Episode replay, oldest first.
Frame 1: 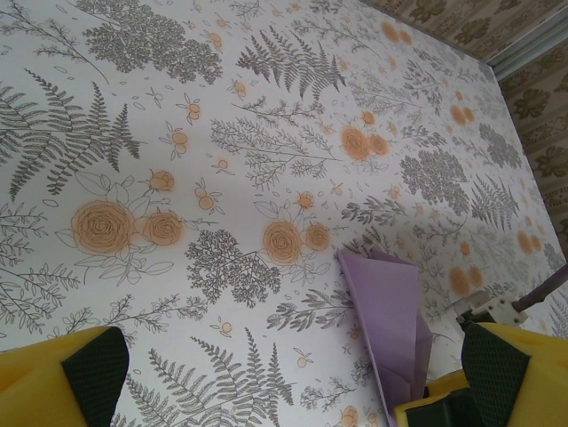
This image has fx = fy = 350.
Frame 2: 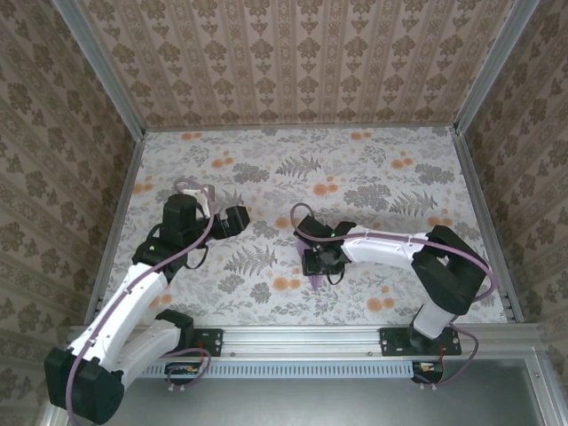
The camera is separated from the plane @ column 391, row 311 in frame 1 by 32.6cm.
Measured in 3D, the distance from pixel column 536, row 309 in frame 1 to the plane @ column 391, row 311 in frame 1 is 34.1cm.
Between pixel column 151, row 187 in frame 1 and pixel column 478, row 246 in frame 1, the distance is 44.3cm.
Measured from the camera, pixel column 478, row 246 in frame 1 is 49.0cm away.
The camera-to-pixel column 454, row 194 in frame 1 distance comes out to 50.1cm.
